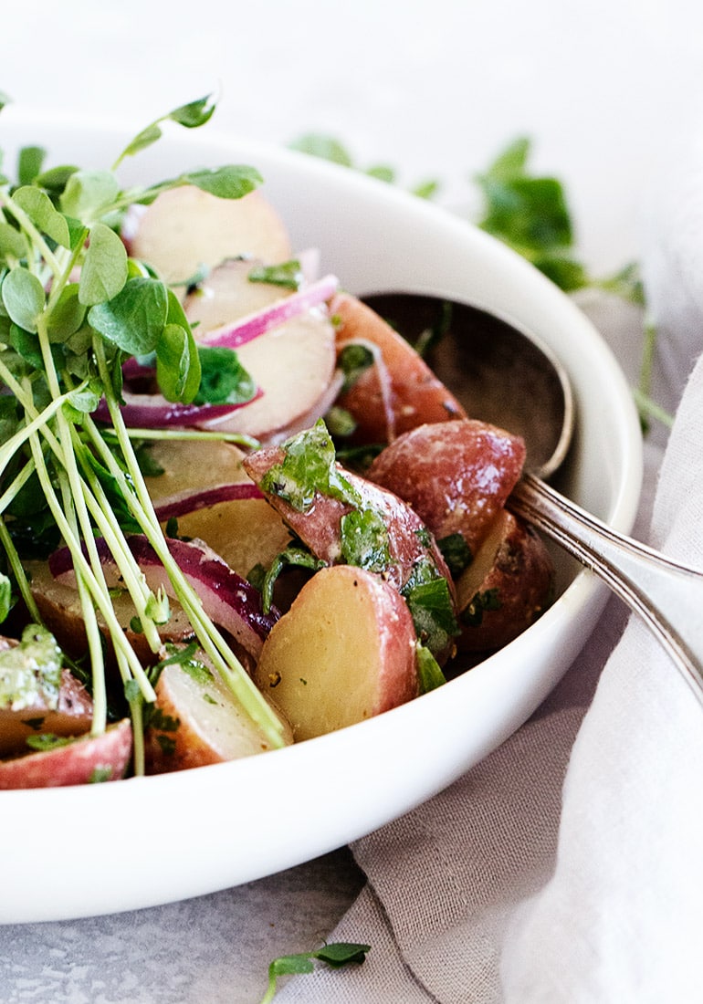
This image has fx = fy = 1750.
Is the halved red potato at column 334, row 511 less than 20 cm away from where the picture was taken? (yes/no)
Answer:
no
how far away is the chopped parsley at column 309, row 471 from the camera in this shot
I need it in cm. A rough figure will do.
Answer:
36 cm
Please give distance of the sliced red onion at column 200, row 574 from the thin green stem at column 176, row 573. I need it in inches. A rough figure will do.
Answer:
1 in
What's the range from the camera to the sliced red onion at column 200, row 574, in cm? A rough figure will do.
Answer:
36 cm
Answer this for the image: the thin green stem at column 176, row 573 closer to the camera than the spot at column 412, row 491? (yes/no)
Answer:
yes
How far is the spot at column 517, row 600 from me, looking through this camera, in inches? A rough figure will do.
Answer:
15 in
